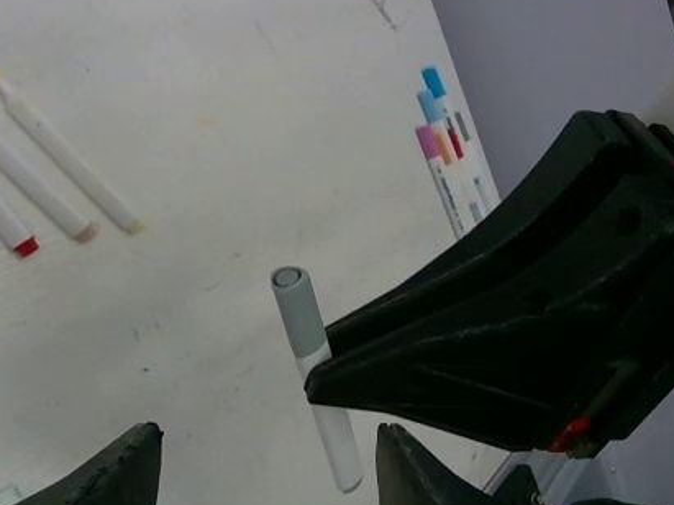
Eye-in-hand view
Should you shift left or right to be lined up with the white pen near (48, 138)?
Left.

How far is the white pen near (48, 138) in front of your fingers, counting only the direction they point?
Approximately 22.0 centimeters.

